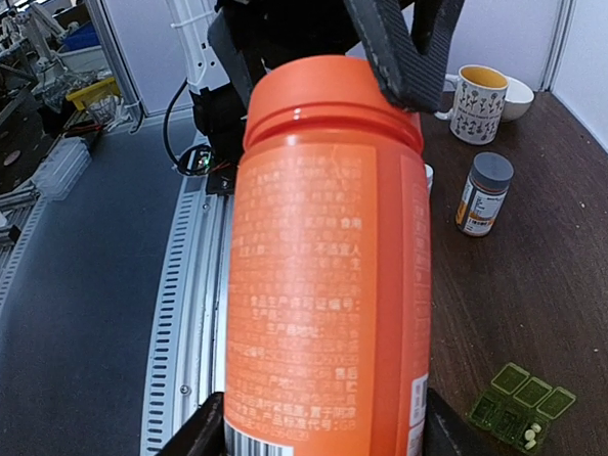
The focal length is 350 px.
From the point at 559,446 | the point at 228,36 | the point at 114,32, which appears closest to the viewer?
the point at 228,36

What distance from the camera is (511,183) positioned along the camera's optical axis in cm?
48.3

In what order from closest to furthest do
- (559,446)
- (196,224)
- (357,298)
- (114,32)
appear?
(357,298) → (559,446) → (196,224) → (114,32)

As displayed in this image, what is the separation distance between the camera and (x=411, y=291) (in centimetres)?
6.9

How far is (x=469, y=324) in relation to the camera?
0.357 meters

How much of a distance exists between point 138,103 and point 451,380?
31.18 inches

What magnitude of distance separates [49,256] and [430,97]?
64.1 centimetres

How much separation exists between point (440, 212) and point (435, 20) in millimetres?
413

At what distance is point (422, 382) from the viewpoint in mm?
69

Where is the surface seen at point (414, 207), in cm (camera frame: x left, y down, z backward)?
(-2.4, -0.5, -7.4)

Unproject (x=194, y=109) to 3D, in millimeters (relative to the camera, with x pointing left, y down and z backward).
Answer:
(167, -179, -492)

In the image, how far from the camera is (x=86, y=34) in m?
0.694

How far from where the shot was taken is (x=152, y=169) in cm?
60.1

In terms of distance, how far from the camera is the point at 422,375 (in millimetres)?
69

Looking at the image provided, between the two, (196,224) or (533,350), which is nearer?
(533,350)

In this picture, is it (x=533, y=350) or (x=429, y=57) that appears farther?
(x=533, y=350)

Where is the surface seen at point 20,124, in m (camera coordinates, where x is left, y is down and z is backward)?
(3.003, -1.074, -2.710)

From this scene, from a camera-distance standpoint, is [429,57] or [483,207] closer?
[429,57]

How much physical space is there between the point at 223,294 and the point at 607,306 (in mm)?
511

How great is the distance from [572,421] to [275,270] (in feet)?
1.338

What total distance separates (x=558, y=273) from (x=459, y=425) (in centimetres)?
43.0

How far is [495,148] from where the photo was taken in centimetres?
53.8

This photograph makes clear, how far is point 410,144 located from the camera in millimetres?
81
